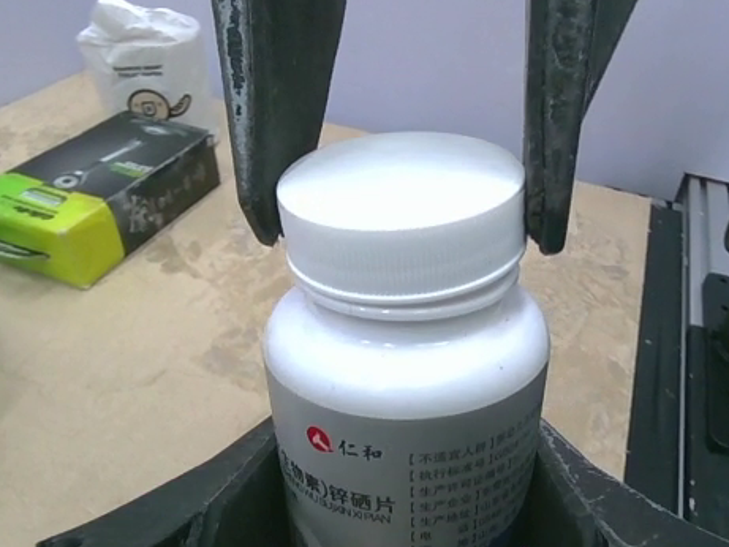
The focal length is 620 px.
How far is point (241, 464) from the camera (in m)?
0.112
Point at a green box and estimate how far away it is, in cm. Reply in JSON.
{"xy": [73, 209], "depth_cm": 45.2}
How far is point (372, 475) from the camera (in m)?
0.097
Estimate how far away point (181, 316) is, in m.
0.455
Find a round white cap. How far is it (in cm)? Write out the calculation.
Pixel: (396, 217)
Opposite edges: (282, 218), (522, 218)
Size in pixels = 522 - 282 = 240 px
True size ~ 3.5 cm
Depth = focal length * true size / size in pixels = 620 * 3.5 / 240 = 9.0 cm
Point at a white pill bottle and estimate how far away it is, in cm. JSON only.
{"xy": [407, 342], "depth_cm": 9.2}
